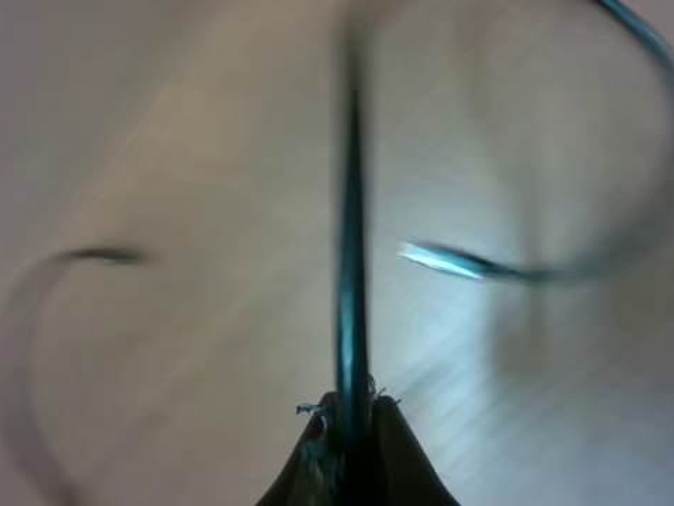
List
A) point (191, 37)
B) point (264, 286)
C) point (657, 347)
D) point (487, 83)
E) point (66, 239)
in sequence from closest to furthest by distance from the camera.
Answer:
point (657, 347)
point (487, 83)
point (264, 286)
point (191, 37)
point (66, 239)

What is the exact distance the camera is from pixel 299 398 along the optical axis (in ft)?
0.83

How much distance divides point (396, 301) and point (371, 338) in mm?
24

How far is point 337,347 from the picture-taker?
0.24 meters

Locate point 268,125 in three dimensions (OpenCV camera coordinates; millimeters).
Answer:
(-39, -74, 269)

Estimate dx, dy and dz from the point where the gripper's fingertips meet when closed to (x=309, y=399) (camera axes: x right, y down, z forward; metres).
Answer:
(-0.021, 0.046, 0.155)

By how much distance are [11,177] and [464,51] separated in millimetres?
332

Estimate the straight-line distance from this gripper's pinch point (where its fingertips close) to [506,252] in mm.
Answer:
142

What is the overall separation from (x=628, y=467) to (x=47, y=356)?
1.196ft

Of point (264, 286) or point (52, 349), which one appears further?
point (52, 349)

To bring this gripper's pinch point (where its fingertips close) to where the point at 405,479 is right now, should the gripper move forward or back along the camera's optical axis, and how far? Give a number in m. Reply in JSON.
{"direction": "back", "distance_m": 0.035}

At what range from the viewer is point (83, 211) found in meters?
0.33

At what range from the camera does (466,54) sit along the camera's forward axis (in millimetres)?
223

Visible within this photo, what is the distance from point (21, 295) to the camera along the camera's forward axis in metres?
0.35

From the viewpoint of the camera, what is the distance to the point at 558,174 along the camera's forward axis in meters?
0.20

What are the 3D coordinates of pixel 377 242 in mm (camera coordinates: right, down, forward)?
(21, -5, 238)

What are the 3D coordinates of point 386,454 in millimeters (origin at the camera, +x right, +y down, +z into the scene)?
(7, 29, 66)

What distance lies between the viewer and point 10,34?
1.139 feet

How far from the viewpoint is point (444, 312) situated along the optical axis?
0.22 metres

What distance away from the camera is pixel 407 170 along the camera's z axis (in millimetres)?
233

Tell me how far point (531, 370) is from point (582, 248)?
0.198 feet

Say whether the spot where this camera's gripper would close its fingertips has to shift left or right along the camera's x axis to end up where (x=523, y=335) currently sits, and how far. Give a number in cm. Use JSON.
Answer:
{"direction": "right", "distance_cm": 8.0}

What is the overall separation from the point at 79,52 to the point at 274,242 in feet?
0.69

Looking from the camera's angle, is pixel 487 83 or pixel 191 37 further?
pixel 191 37

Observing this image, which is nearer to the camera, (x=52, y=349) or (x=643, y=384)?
(x=643, y=384)

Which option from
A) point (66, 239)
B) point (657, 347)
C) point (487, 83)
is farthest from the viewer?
point (66, 239)
